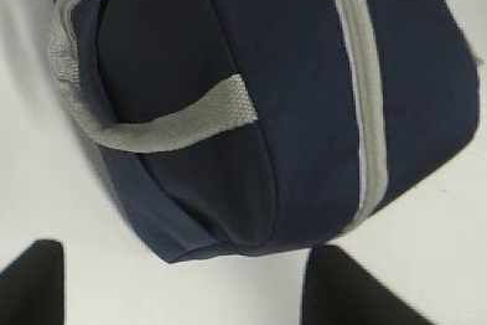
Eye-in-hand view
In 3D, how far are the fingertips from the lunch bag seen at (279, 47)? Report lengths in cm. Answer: 15.0 cm
